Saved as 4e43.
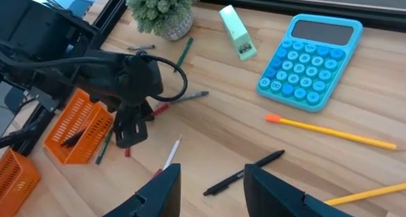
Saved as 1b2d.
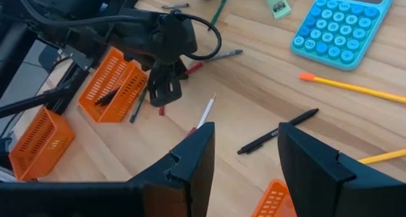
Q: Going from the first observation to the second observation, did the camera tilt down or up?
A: down
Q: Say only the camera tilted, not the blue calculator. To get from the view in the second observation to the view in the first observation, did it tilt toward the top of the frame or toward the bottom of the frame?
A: toward the top of the frame
